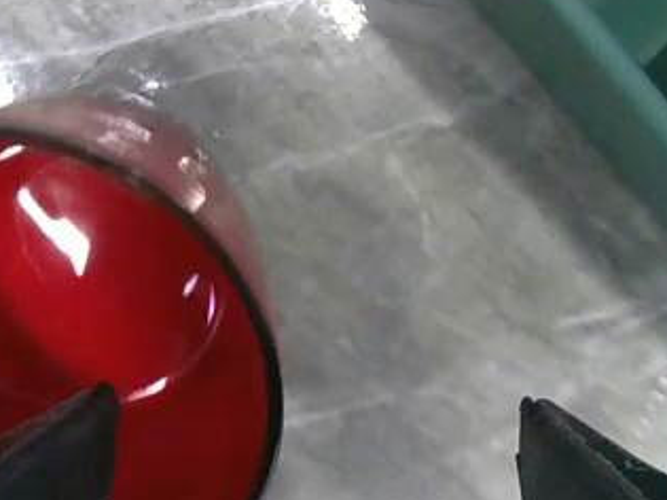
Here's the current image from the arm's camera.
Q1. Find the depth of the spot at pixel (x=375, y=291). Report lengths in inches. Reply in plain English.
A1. Relative to the camera, the spot at pixel (x=375, y=291) sits at a depth of 8.6 inches.

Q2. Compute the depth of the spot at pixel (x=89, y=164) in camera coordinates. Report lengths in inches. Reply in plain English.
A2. The spot at pixel (x=89, y=164) lies at roughly 4.6 inches from the camera.

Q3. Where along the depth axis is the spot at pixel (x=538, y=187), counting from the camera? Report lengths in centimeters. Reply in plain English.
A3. The camera sees the spot at pixel (x=538, y=187) at a depth of 21.6 centimeters.

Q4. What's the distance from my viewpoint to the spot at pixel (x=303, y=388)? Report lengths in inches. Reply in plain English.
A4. Along the camera's viewing axis, the spot at pixel (x=303, y=388) is 8.8 inches out.

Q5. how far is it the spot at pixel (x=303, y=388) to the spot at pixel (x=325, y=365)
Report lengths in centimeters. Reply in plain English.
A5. In the real scene, the spot at pixel (x=303, y=388) and the spot at pixel (x=325, y=365) are separated by 0.9 centimeters, point to point.

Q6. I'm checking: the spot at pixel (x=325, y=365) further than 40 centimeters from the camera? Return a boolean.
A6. false

